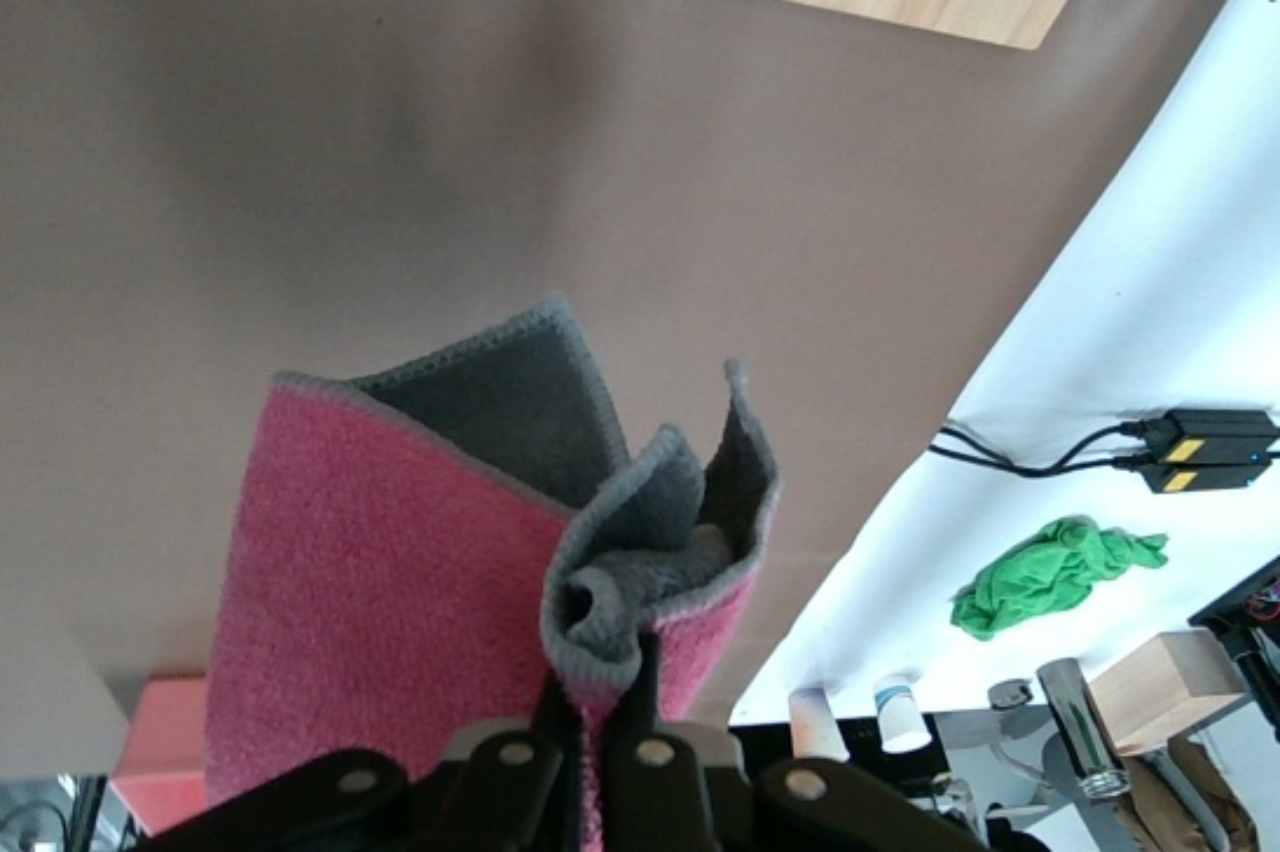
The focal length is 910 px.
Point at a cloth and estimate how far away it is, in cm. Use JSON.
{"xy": [1049, 574], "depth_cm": 99.5}
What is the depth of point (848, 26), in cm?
45.7
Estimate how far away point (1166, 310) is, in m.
0.69
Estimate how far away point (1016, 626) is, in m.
1.16
